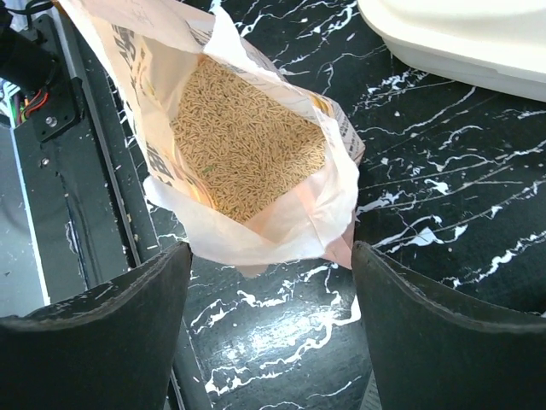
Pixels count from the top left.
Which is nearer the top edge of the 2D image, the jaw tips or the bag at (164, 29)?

the bag at (164, 29)

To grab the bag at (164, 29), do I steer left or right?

left

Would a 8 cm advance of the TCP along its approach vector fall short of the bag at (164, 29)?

no

